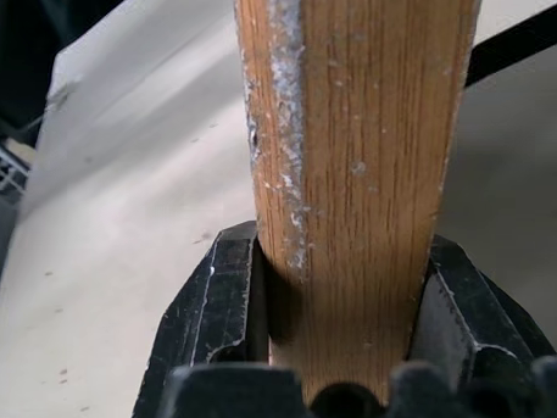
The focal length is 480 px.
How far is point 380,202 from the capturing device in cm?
6.7

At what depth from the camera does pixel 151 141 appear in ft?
0.951

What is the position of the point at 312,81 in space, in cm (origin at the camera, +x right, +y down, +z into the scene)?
(0.4, -1.6, 6.0)

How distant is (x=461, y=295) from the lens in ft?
0.225

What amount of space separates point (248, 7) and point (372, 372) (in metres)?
0.066

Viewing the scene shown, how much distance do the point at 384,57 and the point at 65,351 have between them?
198 mm

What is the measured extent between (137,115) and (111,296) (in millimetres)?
157

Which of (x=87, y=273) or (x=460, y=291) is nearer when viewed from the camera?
(x=460, y=291)

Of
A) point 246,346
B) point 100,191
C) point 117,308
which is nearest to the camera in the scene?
point 246,346

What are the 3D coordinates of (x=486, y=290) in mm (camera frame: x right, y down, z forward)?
(31, 12, 70)

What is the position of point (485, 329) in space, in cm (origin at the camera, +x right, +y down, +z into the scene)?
(2.8, 1.6, 6.3)

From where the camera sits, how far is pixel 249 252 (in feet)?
0.262

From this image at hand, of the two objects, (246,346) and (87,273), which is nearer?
(246,346)

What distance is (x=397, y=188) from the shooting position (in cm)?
6.6

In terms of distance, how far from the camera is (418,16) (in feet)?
0.187

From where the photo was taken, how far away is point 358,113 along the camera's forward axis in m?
0.061

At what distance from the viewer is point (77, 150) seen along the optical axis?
14.09 inches

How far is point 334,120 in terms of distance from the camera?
6.1cm

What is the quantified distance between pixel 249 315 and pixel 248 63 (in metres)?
0.034

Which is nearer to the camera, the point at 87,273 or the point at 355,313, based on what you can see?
the point at 355,313

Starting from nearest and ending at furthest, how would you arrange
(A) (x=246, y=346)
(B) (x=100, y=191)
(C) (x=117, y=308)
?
(A) (x=246, y=346)
(C) (x=117, y=308)
(B) (x=100, y=191)

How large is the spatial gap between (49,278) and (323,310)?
0.221 metres

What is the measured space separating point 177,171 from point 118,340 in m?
0.093
